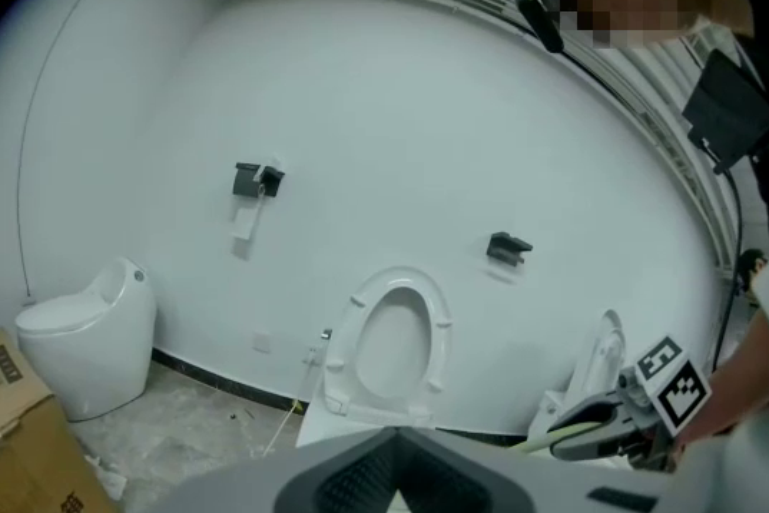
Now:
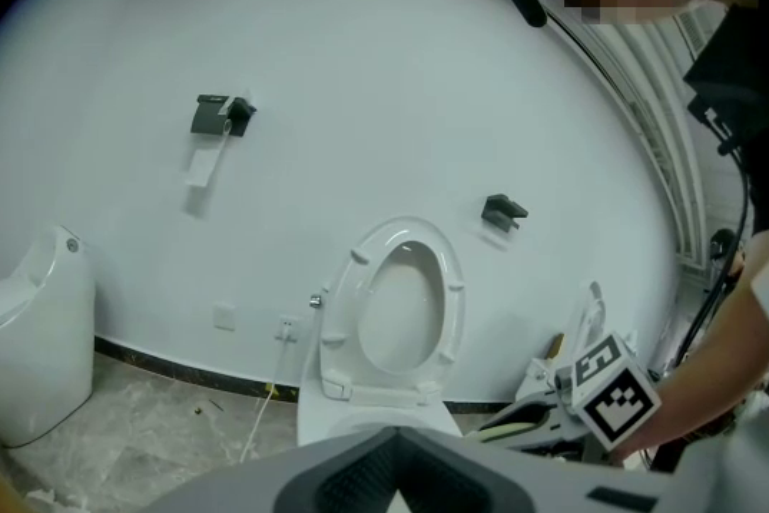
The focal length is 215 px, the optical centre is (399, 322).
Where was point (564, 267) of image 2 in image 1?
[581, 296]
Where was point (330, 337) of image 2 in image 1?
[332, 363]
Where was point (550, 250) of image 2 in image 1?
[563, 279]
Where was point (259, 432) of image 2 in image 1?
[280, 439]
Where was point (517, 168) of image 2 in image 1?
[521, 203]
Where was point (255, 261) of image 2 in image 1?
[287, 298]
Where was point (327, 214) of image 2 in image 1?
[345, 260]
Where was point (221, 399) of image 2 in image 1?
[254, 409]
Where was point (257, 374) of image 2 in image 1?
[284, 391]
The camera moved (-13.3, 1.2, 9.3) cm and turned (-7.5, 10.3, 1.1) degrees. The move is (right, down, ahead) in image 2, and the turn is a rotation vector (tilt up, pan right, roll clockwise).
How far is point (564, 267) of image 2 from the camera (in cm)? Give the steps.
Same point in image 1: (581, 296)
Lens distortion: too large to triangulate
Depth by eye ≈ 108.7 cm
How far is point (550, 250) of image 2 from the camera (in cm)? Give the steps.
Same point in image 1: (563, 279)
Lens distortion: too large to triangulate
Depth by eye ≈ 101.6 cm
